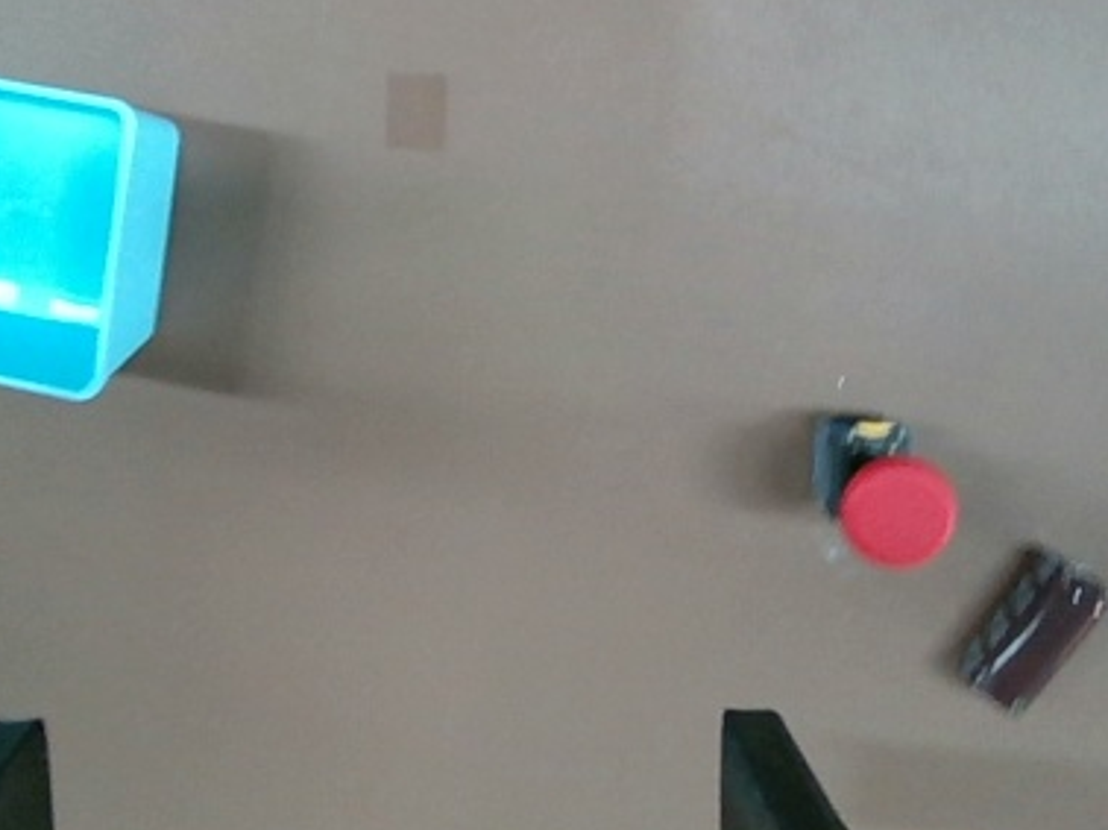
6cm: is the red button wider than that? Return a boolean.
false
